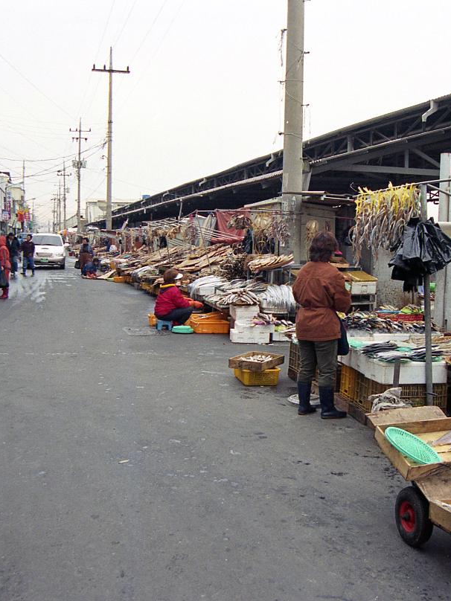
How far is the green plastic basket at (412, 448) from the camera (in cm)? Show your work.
Edge pixels: (385, 428), (438, 463)
Physical span ≈ 44.1 cm
Apparent span = √((438 - 385)² + (463 - 428)²) = 64 px
Focal length ≈ 600 px
Depth = focal length × physical span / apparent span = 600 × 44.1 / 64 = 413.4 cm
